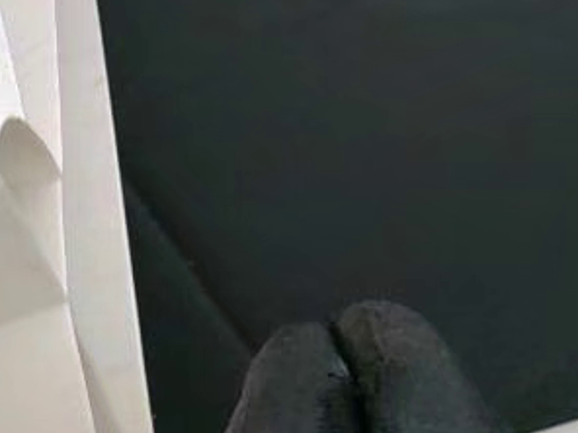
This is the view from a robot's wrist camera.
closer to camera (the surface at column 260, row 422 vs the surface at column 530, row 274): surface at column 260, row 422
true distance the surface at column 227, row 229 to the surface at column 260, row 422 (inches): 8.6
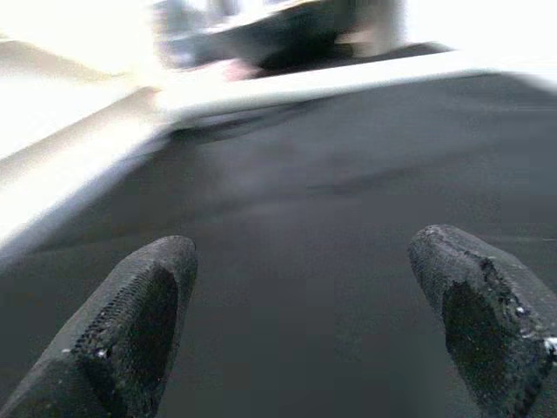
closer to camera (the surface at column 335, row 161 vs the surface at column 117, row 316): surface at column 117, row 316
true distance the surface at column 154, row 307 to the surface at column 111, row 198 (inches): 12.0
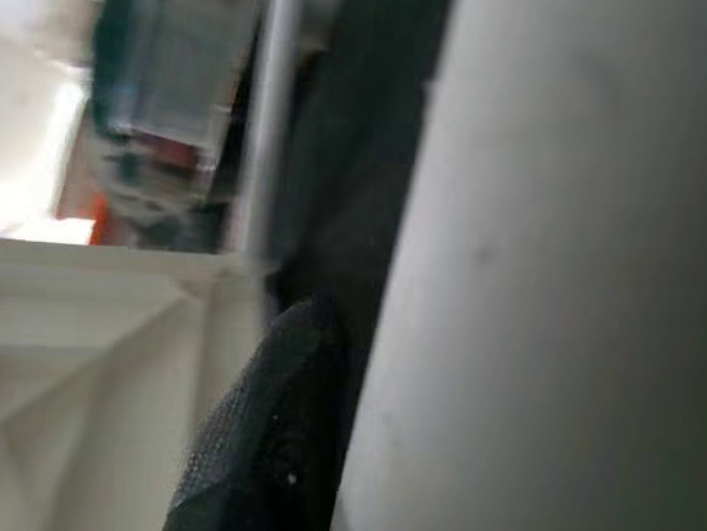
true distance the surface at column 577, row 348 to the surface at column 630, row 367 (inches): 0.3
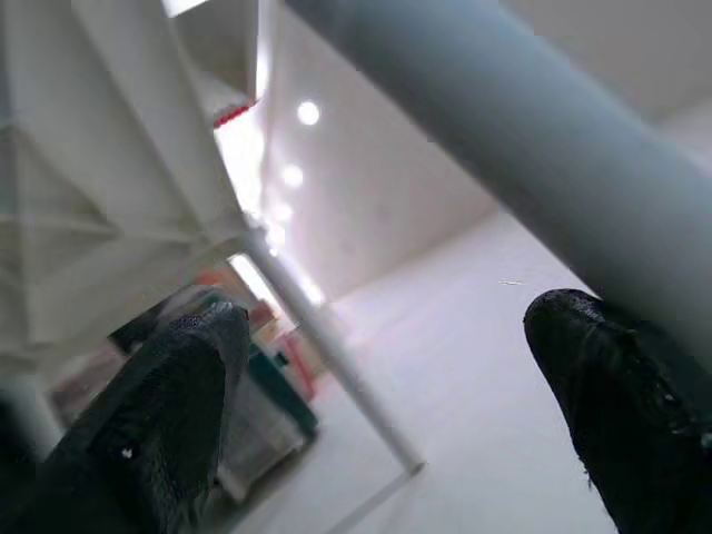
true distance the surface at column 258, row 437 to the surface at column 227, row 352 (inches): 34.9
